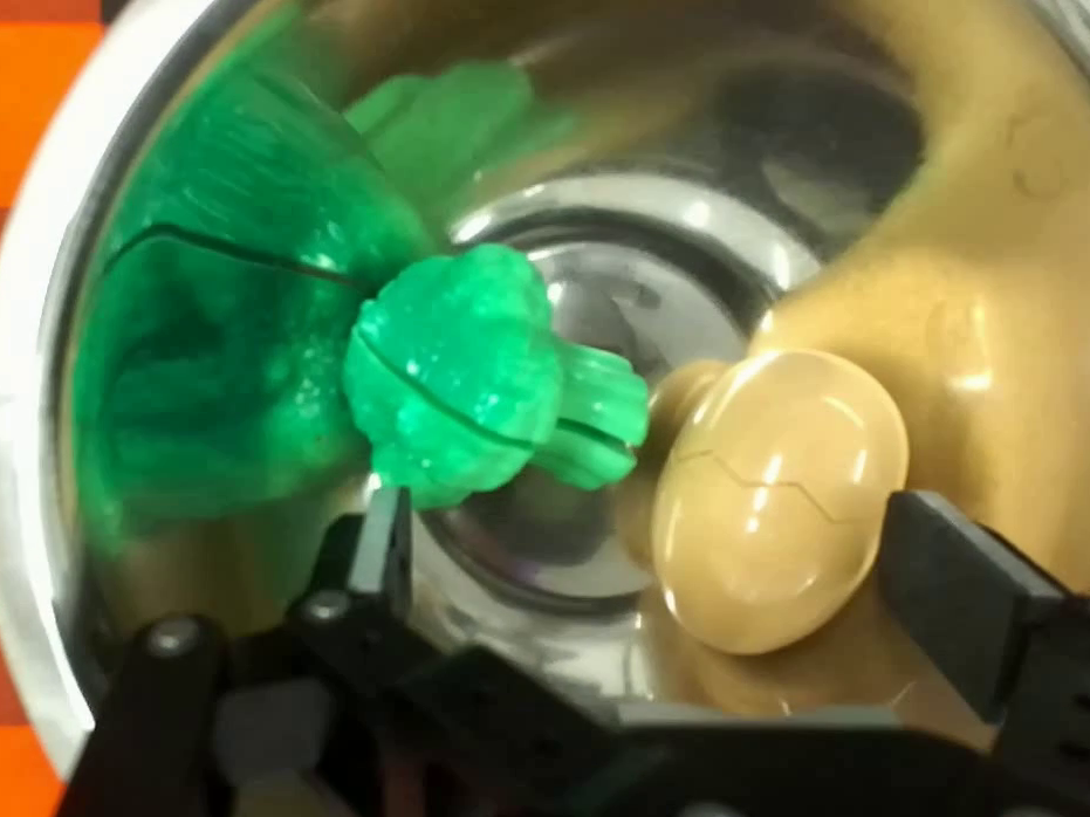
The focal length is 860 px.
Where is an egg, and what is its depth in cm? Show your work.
Location: (783, 502)
Edge pixels: (716, 650), (831, 354)
Apparent span = sqrt((831 - 716)**2 + (650 - 354)**2) = 318 px
Physical span ~ 6.2 cm
Depth = focal length * physical span / apparent span = 860 * 6.2 / 318 = 16.8 cm
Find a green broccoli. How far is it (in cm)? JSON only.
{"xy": [461, 373], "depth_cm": 15.9}
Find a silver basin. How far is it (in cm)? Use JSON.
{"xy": [16, 410], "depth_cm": 12.9}
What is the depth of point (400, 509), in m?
0.15
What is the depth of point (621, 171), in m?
0.18
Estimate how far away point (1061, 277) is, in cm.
14.9
